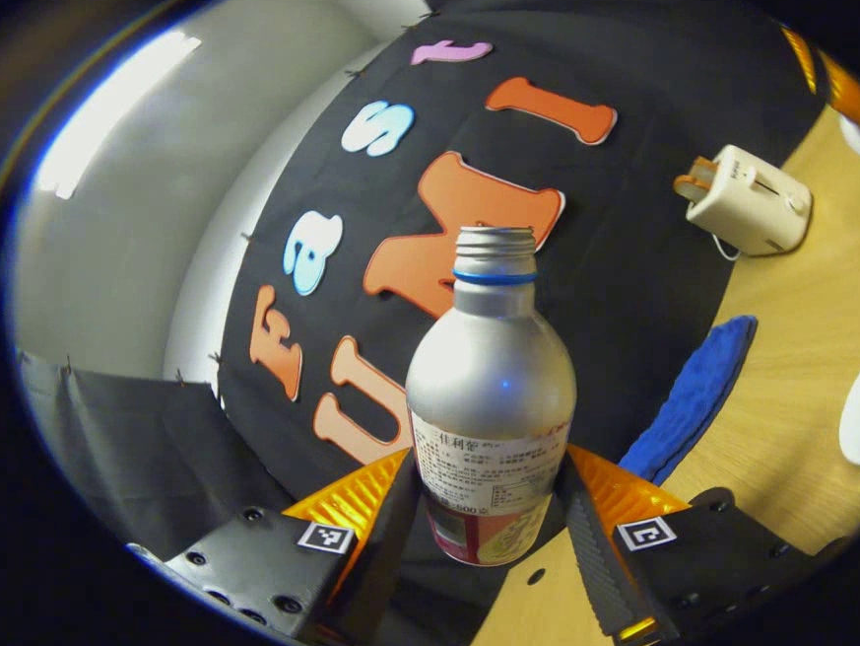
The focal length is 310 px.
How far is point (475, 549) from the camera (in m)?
0.105
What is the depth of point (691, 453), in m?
0.298
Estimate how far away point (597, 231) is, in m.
0.509
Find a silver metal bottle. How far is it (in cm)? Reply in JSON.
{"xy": [491, 381], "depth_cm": 8.5}
